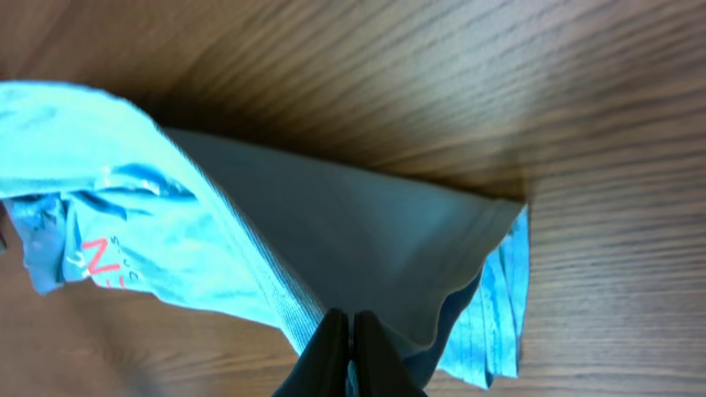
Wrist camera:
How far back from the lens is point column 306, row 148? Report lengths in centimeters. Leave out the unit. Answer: 25.8
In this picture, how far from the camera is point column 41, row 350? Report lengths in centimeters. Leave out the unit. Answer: 73.8
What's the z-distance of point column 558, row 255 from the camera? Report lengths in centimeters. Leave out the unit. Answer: 20.7
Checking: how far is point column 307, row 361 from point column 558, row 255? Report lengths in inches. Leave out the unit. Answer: 7.6
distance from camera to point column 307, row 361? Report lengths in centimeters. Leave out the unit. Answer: 6.5
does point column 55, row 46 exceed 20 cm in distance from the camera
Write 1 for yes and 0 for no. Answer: 1
